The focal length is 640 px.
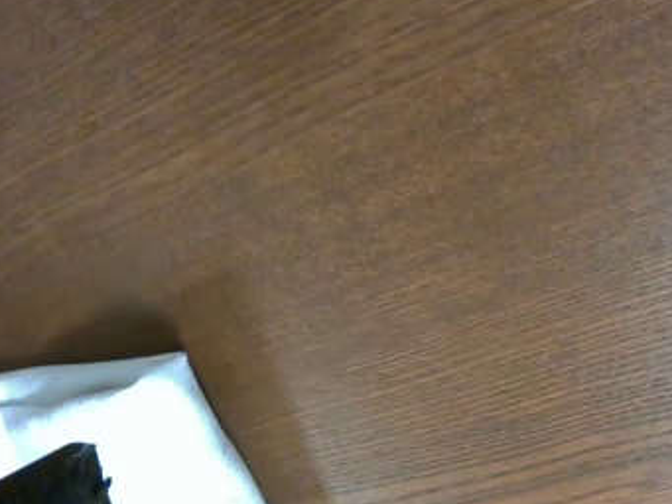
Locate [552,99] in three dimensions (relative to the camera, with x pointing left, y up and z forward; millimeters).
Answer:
(-70, 49, 200)

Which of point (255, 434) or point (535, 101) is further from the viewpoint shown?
point (255, 434)

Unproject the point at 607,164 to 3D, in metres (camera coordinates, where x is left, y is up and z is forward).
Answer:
(-0.089, 0.029, 0.200)

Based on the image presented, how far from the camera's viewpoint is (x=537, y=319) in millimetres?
223

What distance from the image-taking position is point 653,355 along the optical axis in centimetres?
21.4

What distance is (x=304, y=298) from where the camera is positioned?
0.817 ft

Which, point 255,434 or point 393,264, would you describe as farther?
point 255,434

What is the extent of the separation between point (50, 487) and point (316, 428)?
0.188 metres

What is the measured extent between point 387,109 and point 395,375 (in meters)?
0.101

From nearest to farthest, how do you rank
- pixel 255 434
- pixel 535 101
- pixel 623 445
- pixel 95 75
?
1. pixel 535 101
2. pixel 623 445
3. pixel 95 75
4. pixel 255 434

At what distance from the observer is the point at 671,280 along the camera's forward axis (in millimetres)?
205

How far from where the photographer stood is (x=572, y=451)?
23.4 cm

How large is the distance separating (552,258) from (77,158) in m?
0.186

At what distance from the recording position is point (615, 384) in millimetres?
221

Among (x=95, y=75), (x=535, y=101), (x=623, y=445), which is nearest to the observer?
(x=535, y=101)

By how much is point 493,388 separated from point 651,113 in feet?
0.370

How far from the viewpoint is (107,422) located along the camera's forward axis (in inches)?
11.42

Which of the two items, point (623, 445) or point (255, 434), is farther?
point (255, 434)

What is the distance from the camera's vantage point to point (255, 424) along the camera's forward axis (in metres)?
0.275

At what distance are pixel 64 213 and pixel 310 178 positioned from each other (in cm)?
10.8

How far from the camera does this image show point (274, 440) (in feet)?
0.899

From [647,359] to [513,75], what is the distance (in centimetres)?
10.9

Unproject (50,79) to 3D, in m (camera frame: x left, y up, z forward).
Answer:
(0.108, 0.066, 0.255)
